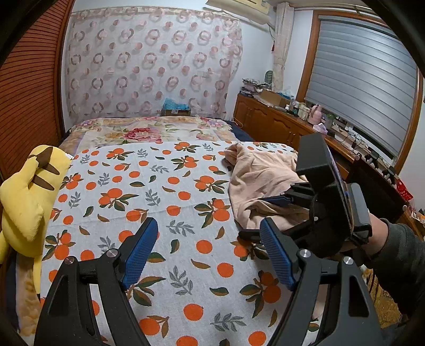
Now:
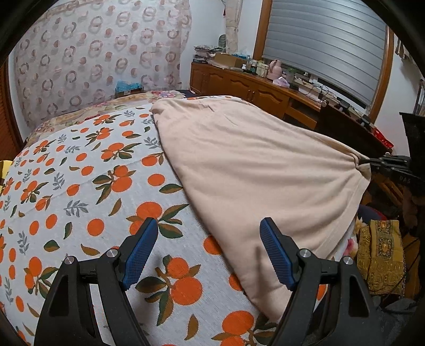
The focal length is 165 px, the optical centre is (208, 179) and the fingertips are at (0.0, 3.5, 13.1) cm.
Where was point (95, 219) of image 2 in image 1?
[203, 240]
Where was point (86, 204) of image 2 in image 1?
[192, 226]
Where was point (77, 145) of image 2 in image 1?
[165, 167]
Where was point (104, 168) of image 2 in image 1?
[201, 197]
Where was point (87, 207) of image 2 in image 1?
[193, 229]
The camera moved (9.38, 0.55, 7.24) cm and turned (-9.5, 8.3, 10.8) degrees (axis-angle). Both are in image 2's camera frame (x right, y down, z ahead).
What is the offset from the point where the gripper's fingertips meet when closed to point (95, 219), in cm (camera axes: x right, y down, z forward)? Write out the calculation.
Match in image 1: (203, 240)
Lens distortion: too large to triangulate
Depth ~ 14.0 cm
Right of the camera ~ -11.9 cm
Down from the camera ~ 4.2 cm
Offset = (right, down, depth) - fingertips = (-11.9, 4.2, 14.0) - (0.0, 3.5, 13.1) = (-11.9, 0.7, 0.9) cm
Between the fingers? no
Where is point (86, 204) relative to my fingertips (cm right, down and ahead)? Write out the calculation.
Match in image 1: (192, 226)
Lens distortion: too large to triangulate
Depth ~ 14.9 cm
Right of the camera ~ -14.0 cm
Down from the camera ~ 2.9 cm
Offset = (right, down, depth) - fingertips = (-14.0, 2.9, 14.9) - (0.0, 3.5, 13.1) = (-14.0, -0.6, 1.8) cm
Between the fingers? no
